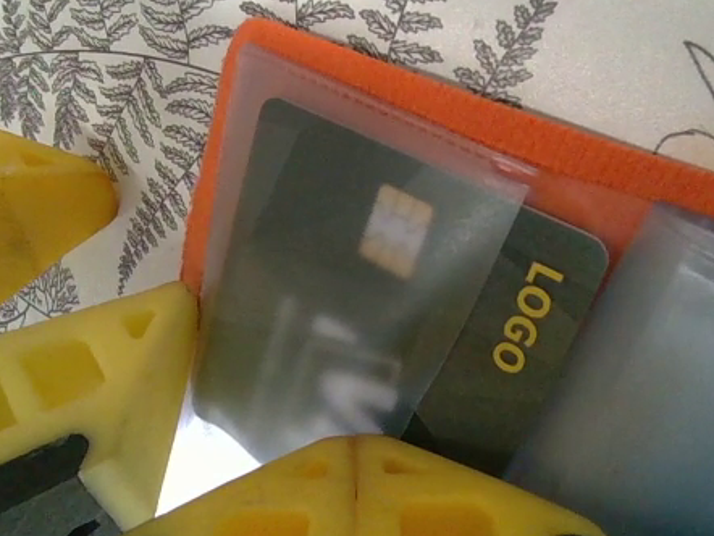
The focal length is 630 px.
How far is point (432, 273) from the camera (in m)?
0.087
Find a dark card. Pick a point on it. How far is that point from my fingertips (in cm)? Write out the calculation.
Where the fingertips would meet: pixel (355, 467), depth ≈ 9.3 cm
Dark card: pixel (491, 388), depth ≈ 8.4 cm
Forward = object depth - fingertip depth = 8.4 - 9.3 = -0.9 cm
Right of the fingertips ≈ 1.8 cm
Down from the fingertips ≈ -1.4 cm
Distance = sqrt(forward^2 + right^2 + down^2) = sqrt((-0.9)^2 + 1.8^2 + (-1.4)^2) = 2.5 cm
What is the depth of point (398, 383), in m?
0.092
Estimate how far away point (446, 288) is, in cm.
8.6
